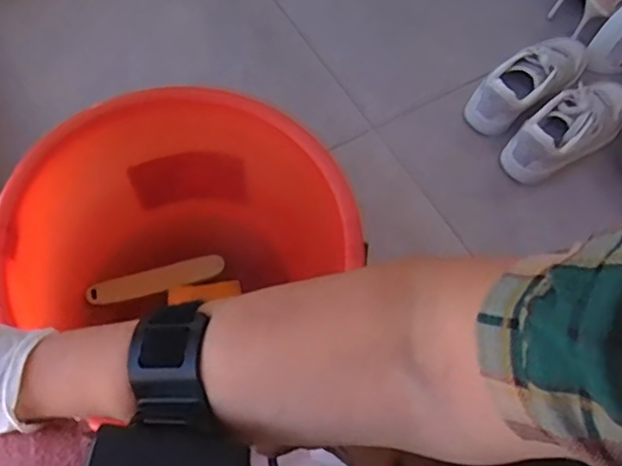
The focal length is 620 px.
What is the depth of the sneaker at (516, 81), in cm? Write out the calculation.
Edges: (467, 123), (581, 43)
True size across the line of sight ≈ 21.8 cm
Size in the image = √((581 − 467)² + (123 − 43)²) = 139 px
Distance from the camera = focal length × true size ÷ size in the image = 620 × 21.8 ÷ 139 = 97.2 cm
